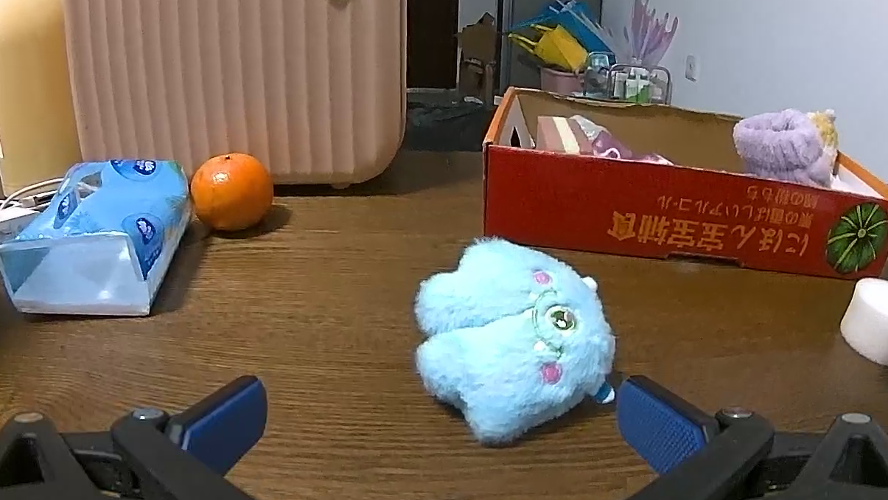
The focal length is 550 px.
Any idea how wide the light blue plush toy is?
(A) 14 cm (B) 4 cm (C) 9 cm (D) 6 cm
(C) 9 cm

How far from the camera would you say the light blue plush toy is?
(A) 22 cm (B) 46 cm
(A) 22 cm

